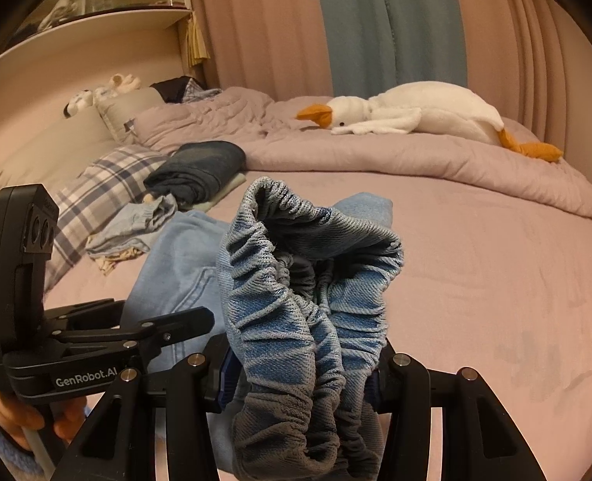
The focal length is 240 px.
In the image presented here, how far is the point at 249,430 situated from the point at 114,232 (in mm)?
496

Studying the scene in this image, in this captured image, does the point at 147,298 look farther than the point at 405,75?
No

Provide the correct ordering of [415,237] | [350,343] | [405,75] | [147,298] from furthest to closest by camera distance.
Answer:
1. [405,75]
2. [415,237]
3. [147,298]
4. [350,343]

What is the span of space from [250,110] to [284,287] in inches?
47.19

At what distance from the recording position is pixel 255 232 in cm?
7.2

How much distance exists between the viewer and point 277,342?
0.226 ft

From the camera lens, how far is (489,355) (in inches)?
6.45

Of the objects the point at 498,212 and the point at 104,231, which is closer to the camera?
the point at 498,212

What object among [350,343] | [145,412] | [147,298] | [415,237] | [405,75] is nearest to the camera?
[145,412]

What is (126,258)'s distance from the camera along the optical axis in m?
0.405

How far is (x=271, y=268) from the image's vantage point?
0.233 ft

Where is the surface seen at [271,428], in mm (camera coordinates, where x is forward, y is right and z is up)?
(60, -8, -61)

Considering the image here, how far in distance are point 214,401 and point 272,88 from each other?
1.540 meters

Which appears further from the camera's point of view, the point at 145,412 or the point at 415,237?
the point at 415,237

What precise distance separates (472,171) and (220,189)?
594 mm

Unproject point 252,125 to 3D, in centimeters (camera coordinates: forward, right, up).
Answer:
(82.7, -16.7, 44.1)

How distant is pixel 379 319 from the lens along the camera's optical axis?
0.279 ft

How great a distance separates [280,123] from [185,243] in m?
0.855

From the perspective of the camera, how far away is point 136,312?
0.144 metres

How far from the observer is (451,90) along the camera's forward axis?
1.656ft

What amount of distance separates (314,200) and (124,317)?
0.394 meters

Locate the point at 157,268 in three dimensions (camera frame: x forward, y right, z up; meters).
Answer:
(0.170, -0.113, -0.022)

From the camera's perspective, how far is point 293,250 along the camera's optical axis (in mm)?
91
